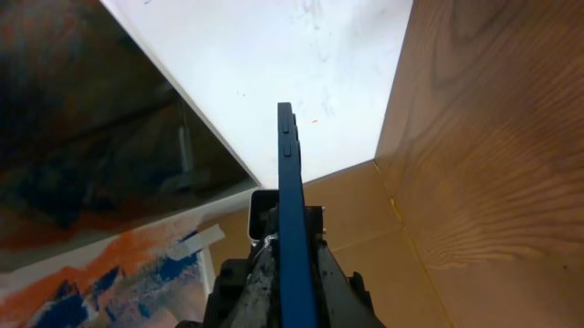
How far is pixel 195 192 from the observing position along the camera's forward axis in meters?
0.89

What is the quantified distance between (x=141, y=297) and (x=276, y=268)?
36.64 inches

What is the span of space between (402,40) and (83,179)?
90.0cm

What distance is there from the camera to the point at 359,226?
86.6 centimetres

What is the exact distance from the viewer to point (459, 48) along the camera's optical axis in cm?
34.7

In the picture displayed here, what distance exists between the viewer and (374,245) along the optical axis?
0.84 meters

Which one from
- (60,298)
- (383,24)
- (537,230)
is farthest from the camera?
(60,298)

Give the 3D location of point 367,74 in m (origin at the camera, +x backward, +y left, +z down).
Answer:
(-0.513, -0.135, -0.154)

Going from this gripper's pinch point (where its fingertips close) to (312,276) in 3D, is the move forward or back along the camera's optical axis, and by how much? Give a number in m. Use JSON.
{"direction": "back", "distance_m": 0.019}

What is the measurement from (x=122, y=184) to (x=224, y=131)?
1.584 ft

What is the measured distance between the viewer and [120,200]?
868mm

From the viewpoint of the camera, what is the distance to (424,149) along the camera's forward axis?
1.755 ft

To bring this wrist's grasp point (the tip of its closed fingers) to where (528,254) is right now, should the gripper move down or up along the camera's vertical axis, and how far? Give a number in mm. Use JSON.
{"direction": "down", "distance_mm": 76}

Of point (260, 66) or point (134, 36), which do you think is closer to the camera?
point (134, 36)

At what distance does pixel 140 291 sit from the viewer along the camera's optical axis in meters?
0.84

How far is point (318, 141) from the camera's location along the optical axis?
2.323ft

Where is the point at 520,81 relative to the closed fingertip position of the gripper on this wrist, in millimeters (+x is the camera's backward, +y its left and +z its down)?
(-184, -220, -112)

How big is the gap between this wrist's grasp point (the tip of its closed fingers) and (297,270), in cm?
2.1

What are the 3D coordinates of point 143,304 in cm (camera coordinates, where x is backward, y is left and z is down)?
(-82.3, 40.8, 39.9)

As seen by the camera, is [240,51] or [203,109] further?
[203,109]

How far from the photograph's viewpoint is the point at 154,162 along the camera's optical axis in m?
0.87

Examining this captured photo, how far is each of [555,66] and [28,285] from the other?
1295mm

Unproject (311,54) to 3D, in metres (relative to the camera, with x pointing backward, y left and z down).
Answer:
(-0.431, -0.033, -0.158)

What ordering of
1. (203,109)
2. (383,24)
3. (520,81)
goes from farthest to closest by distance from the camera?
(203,109) > (383,24) > (520,81)

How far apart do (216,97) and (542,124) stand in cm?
41.2

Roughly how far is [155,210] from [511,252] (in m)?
0.85

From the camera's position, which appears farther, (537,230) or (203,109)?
(203,109)
